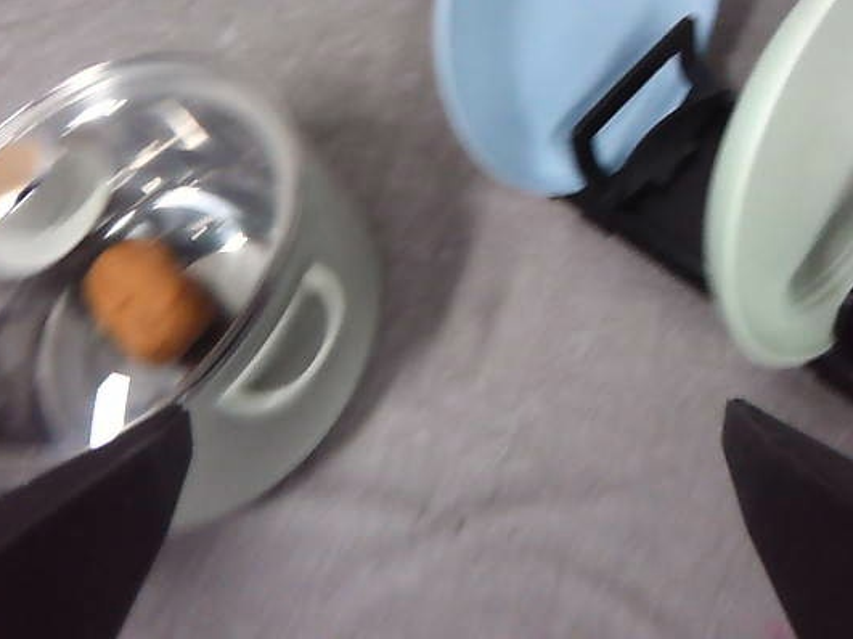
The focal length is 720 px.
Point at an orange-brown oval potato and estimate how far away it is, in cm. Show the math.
Location: (138, 293)
Endpoints: (101, 255), (190, 344)
Span in the image = √((190 - 101)² + (344 - 255)²) = 126 px
Actual span ≈ 7.6 cm
Distance from the camera = focal length × actual span / span in the image = 720 × 7.6 / 126 = 43.4 cm
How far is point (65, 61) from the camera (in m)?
0.69
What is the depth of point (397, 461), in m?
0.42
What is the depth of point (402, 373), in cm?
44.6
